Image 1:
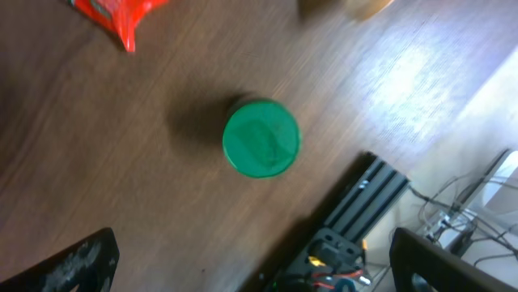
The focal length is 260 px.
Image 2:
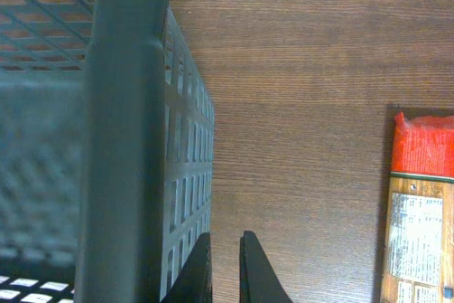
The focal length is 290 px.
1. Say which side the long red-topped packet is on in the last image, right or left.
right
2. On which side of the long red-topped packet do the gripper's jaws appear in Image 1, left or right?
right
